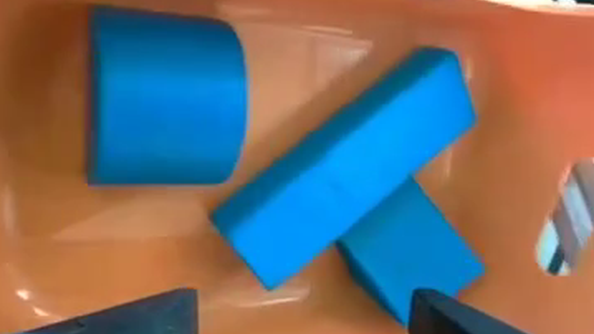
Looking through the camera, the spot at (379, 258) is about 15.3 centimetres away.
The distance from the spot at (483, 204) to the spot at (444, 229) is 1.6 centimetres.
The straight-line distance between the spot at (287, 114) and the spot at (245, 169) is 1.8 centimetres.
